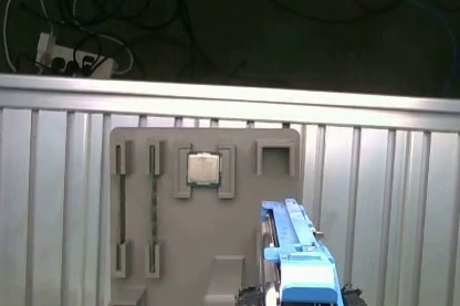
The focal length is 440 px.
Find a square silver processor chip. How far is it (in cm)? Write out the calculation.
Position in the image: (205, 165)
Edge pixels: (203, 153), (203, 185)
Size in the image = 185 - 153 = 32 px
Real size: about 3.4 cm
Distance from the camera = focal length * real size / size in the image = 440 * 3.4 / 32 = 46.8 cm
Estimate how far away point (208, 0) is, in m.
1.28
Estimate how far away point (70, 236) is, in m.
0.48
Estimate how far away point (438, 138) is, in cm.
49.1
